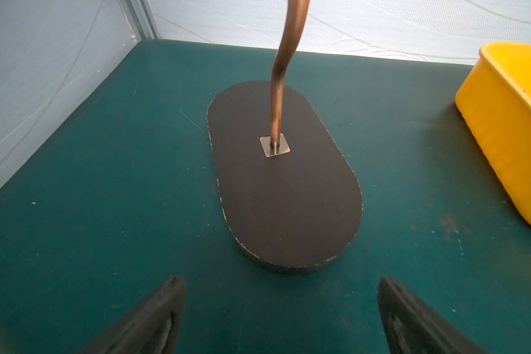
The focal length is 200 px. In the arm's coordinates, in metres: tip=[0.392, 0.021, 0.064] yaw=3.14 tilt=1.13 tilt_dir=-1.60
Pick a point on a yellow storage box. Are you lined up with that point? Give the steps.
Yellow storage box: at (514, 99)
Spot straight below the gripper: (278, 305)
Gap right in the picture ≈ 0.221 m
Gap up in the picture ≈ 0.150 m
Picture right, in the arm's axes = (cos(yaw), sin(yaw)) = (cos(3.14), sin(3.14)) = (-1.000, 0.002)
Picture up, in the arm's axes = (-sin(yaw), cos(yaw)) = (-0.002, -1.000)
Move = gap right × picture right + gap up × picture up = 0.221 × (-1.000, 0.002) + 0.150 × (-0.002, -1.000) = (-0.221, -0.150) m
New position = tip + move = (0.392, 0.021) + (-0.221, -0.150) = (0.171, -0.129) m
Distance to move = √((-0.221)² + (-0.150)²) = 0.267 m
Lined up (within 0.02 m)? 0.267 ≥ 0.02, so no
